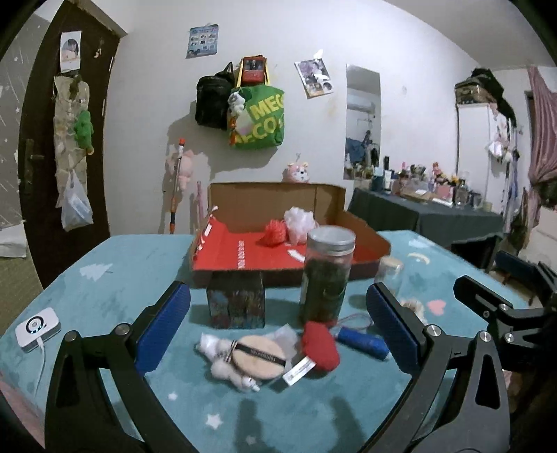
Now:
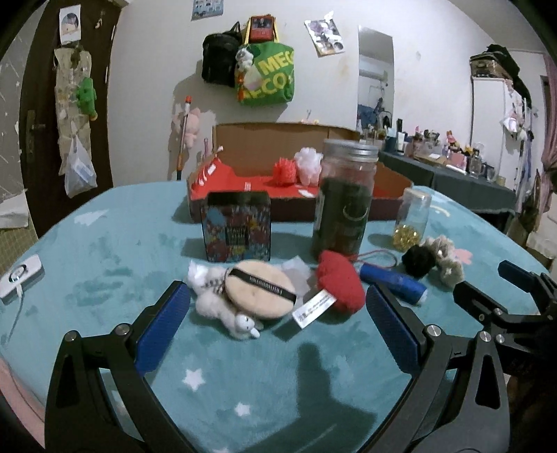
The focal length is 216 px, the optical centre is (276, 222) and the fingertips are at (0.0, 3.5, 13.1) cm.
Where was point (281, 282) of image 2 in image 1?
[274, 351]
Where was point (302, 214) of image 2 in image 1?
[291, 280]
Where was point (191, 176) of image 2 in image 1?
[192, 247]
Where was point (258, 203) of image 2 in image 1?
[254, 288]
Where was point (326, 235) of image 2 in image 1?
[309, 306]
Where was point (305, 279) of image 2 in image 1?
[293, 344]
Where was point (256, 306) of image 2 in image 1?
[257, 371]
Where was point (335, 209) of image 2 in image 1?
[316, 290]
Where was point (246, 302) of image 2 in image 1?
[249, 369]
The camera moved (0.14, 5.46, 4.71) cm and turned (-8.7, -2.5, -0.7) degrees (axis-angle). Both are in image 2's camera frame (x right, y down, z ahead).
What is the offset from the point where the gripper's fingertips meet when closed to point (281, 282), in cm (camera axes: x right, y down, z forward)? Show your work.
Same point in image 1: (274, 351)
Lens distortion: too large to triangulate
Depth: about 16.1 cm
Right of the camera = (x - centre x) * depth / focal length = (281 - 276) * 16.1 / 216 = 0.4 cm
Down from the camera = (y - centre y) * depth / focal length = (282 - 222) * 16.1 / 216 = 4.5 cm
From the fingertips = (right, down, depth) - fingertips = (0.4, 4.5, 16.1) - (0.0, 3.5, 13.1) = (0.4, 1.0, 3.0) cm
If I closed now, would that point be between the fingertips? no
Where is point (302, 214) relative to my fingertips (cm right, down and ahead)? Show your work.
Same point in image 1: (291, 280)
Lens distortion: too large to triangulate
Depth: about 30.7 cm
Right of the camera = (x - centre x) * depth / focal length = (302 - 276) * 30.7 / 216 = 3.7 cm
Down from the camera = (y - centre y) * depth / focal length = (214 - 222) * 30.7 / 216 = -1.1 cm
From the fingertips = (right, down, depth) - fingertips = (3.7, -1.1, 30.7) - (0.0, 3.5, 13.1) = (3.7, -4.6, 17.6) cm
If I closed now, would that point be between the fingertips? no
